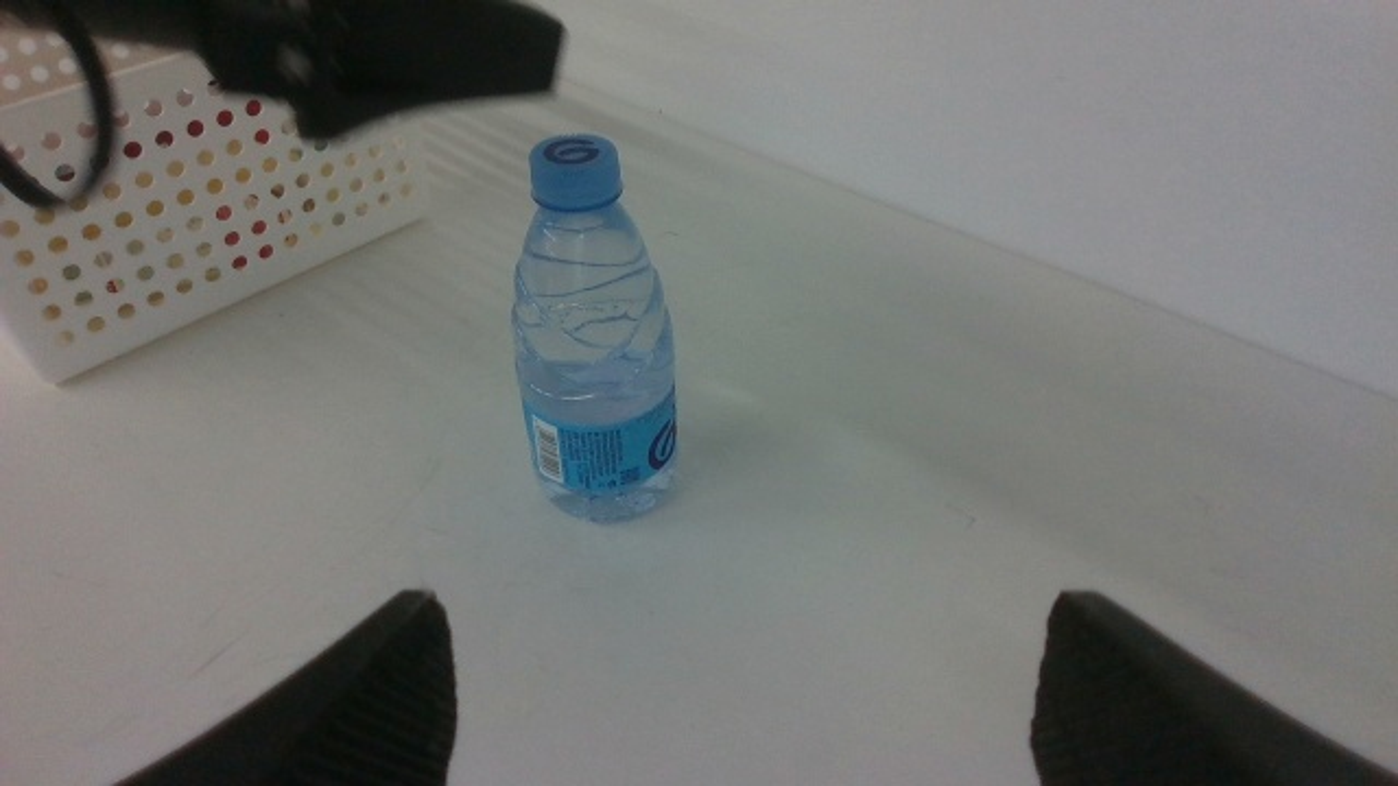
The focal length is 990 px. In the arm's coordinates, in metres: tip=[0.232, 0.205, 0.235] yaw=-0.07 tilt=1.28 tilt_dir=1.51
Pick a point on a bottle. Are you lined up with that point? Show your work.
Bottle: at (595, 359)
Where the gripper would land if lowered straight down: below the picture
Offset right in the picture ≈ -0.048 m
Offset up in the picture ≈ 0.233 m
Picture right, in the arm's axes = (cos(yaw), sin(yaw)) = (cos(-0.07), sin(-0.07)) = (0.998, -0.070)
Picture up, in the arm's axes = (-sin(yaw), cos(yaw)) = (0.070, 0.998)
Move = offset right * picture right + offset up * picture up = -0.048 * (0.998, -0.070) + 0.233 * (0.070, 0.998) = (-0.032, 0.236) m
Target = tip + move = (0.232, 0.205) + (-0.032, 0.236) = (0.200, 0.441) m
Length of the move = sqrt((-0.032)^2 + 0.236^2) = 0.238 m
Lined up (within 0.02 m)? 0.238 >= 0.02, so no
